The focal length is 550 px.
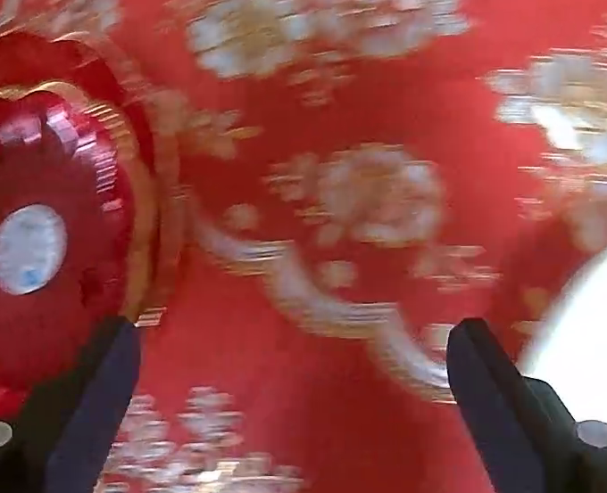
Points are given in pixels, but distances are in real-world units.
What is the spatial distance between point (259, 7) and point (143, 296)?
0.515 feet

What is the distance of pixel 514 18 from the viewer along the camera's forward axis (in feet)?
0.763

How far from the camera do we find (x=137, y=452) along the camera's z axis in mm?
217

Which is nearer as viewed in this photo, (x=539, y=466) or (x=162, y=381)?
(x=539, y=466)

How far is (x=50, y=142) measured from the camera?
24.3 centimetres

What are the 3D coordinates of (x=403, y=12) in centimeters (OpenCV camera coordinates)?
(4.9, -11.2, 24.4)

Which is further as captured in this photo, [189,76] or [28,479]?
[189,76]

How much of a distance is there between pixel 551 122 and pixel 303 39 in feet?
0.401

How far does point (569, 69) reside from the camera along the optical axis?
22.2 centimetres

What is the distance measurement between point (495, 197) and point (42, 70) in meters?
0.212

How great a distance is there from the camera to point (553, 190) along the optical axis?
0.693 ft

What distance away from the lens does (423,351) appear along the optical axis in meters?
0.207

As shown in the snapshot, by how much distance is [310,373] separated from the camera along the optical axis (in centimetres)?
21.3

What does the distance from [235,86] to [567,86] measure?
0.508 ft

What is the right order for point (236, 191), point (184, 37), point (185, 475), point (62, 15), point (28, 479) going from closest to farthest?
point (28, 479) < point (185, 475) < point (236, 191) < point (184, 37) < point (62, 15)

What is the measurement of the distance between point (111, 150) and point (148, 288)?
0.213 ft

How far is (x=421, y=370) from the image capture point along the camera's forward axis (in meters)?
0.205

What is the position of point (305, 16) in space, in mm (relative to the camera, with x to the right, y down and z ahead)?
(1, -112, 253)

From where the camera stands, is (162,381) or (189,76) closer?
(162,381)

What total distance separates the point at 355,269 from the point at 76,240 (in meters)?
0.129

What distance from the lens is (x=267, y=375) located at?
216 millimetres

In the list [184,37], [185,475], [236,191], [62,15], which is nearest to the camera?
[185,475]

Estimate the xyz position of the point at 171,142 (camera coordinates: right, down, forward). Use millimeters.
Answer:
(-62, -48, 249)
